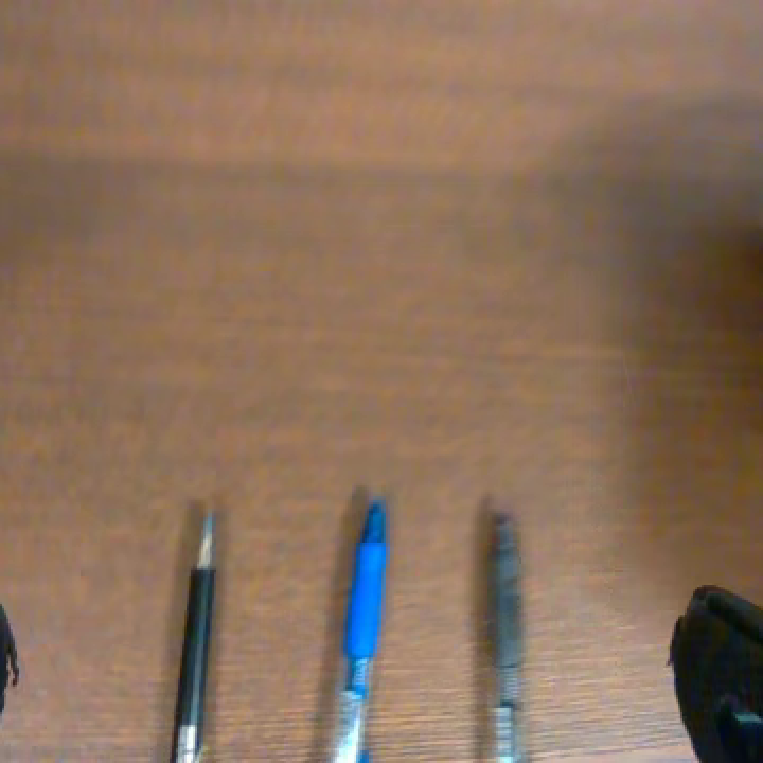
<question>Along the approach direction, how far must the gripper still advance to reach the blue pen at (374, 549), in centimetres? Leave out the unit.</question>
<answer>13.2</answer>
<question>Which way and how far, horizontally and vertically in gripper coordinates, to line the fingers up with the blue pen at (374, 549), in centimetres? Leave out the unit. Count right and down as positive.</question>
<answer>[0.8, 9.6]</answer>
